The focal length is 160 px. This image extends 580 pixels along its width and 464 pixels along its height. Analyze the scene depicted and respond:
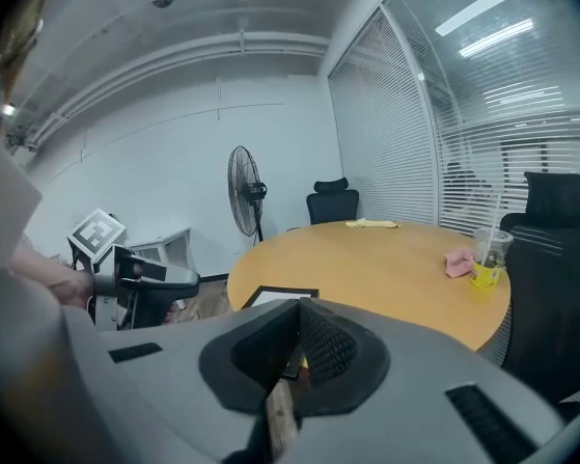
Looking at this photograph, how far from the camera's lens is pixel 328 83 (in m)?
1.396

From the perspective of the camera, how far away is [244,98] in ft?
5.024

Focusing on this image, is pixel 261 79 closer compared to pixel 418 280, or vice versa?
pixel 418 280

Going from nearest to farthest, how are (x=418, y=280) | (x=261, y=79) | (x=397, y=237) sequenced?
(x=418, y=280)
(x=397, y=237)
(x=261, y=79)

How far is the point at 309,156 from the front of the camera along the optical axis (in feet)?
5.789

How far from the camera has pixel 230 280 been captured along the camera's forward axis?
0.468 meters

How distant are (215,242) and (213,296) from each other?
0.636 metres

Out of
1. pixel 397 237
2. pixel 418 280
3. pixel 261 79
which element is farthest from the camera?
pixel 261 79

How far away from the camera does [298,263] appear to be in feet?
1.744

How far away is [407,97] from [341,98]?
88.6 cm

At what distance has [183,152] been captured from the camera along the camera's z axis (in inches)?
61.92

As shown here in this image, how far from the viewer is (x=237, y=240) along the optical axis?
1.896 m

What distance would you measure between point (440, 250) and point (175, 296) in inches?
27.98

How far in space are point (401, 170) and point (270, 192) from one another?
1.370 m

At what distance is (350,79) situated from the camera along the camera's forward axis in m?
1.042

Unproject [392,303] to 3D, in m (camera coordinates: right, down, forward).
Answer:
(0.207, 0.151, 0.272)

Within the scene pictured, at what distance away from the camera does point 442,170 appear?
593mm

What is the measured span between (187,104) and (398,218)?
262.0 cm

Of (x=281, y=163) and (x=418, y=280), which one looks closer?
(x=418, y=280)

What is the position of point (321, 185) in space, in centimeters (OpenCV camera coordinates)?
(31.6, -47.7, 153.7)

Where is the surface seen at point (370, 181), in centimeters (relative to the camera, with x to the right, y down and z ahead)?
(69.5, -43.4, 120.5)

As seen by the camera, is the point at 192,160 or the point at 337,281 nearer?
the point at 337,281

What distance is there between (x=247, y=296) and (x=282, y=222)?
1553mm
